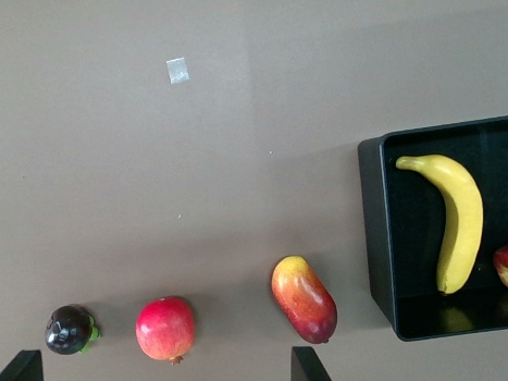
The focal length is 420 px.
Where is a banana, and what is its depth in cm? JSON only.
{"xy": [445, 172], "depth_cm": 51.6}
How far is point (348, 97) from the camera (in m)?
0.542
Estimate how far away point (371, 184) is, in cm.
51.0
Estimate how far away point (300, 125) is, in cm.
54.9
